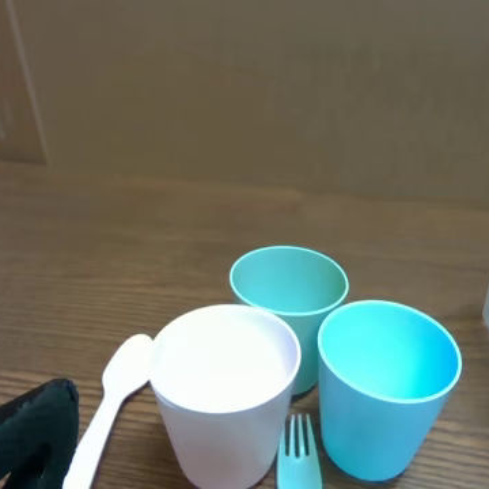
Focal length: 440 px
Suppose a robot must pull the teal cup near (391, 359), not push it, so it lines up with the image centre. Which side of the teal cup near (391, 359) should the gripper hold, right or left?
Left.

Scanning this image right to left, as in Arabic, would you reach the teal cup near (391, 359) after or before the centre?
Before.

